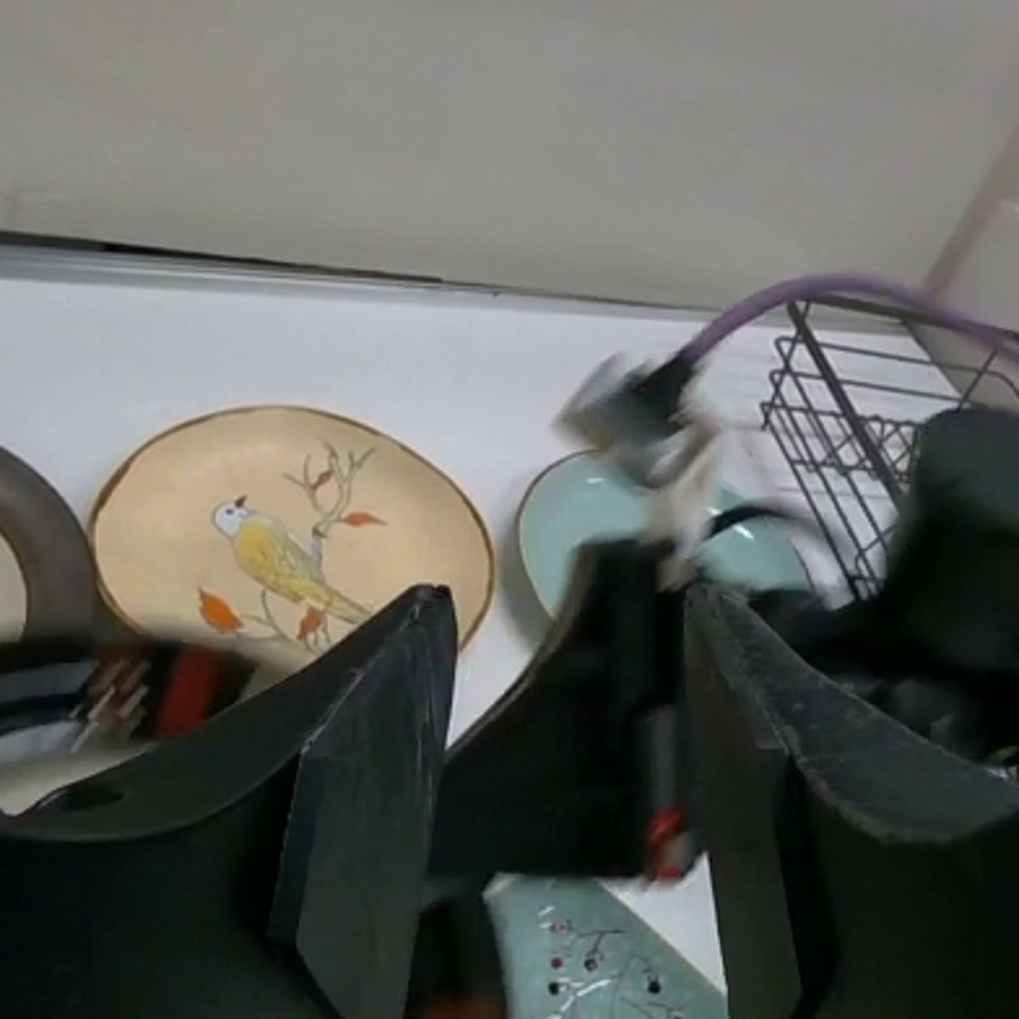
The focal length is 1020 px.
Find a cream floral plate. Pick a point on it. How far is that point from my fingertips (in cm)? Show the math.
Where the fingertips would meet: at (565, 601), depth ≈ 14.9 cm
Cream floral plate: at (261, 526), depth ≈ 52.9 cm
Forward = object depth - fingertip depth = 52.9 - 14.9 = 38.0 cm
Right of the fingertips ≈ -17.3 cm
Down from the fingertips ≈ 0.2 cm
Distance = √(forward² + right² + down²) = √(38.0² + (-17.3)² + 0.2²) = 41.8 cm
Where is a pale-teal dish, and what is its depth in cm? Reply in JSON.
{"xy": [578, 503], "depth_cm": 63.2}
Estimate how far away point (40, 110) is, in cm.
57.7
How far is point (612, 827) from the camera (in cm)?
29.5
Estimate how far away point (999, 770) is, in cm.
31.1
